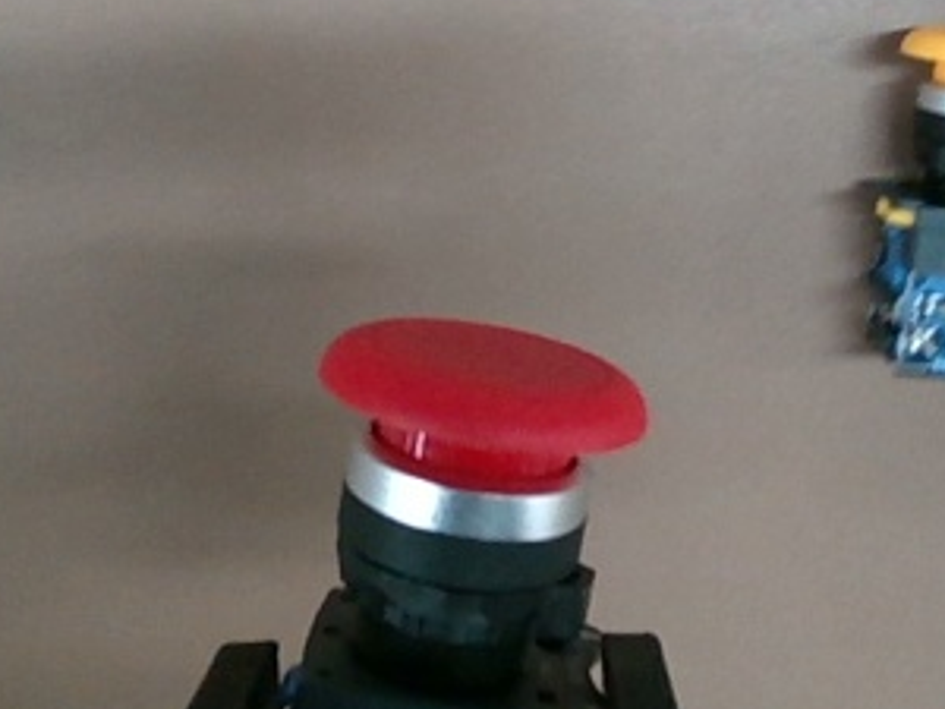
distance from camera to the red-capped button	13.7 centimeters
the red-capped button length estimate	3.8 centimeters
